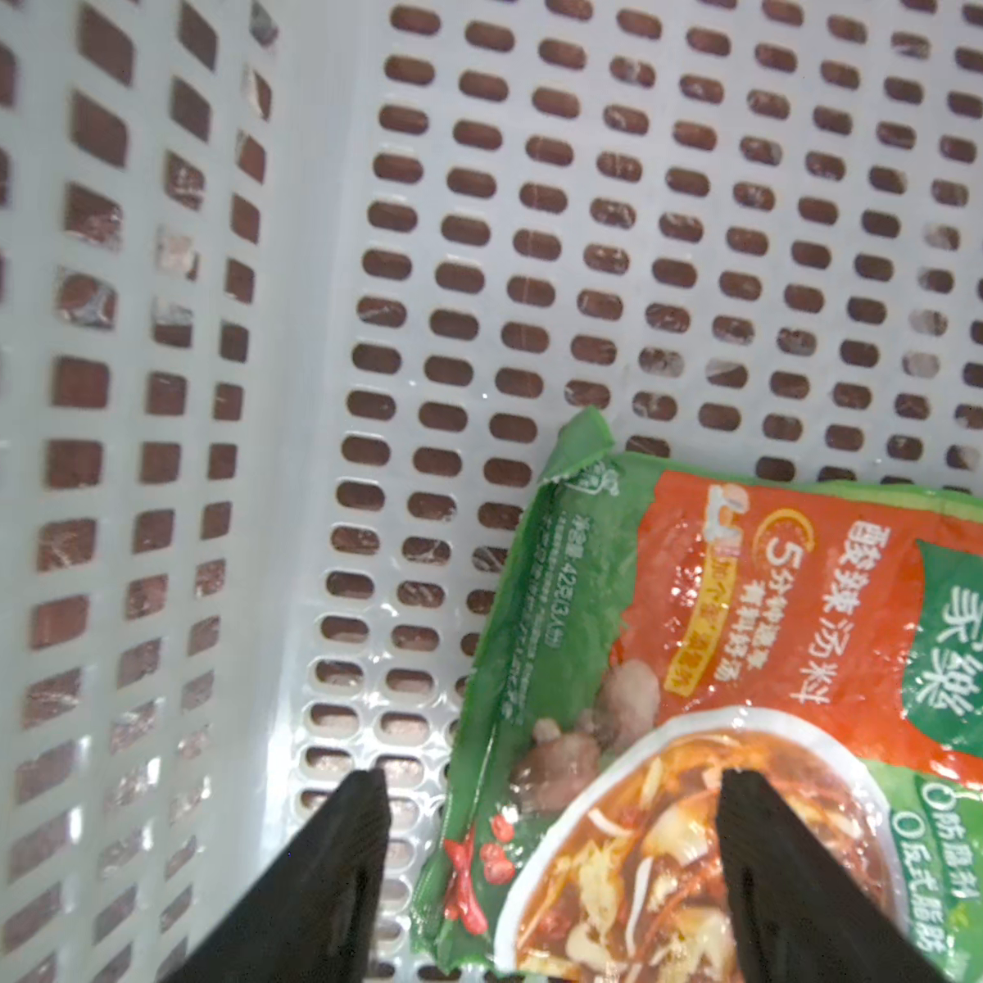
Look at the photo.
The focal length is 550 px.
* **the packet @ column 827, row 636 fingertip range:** 7.8 centimetres.
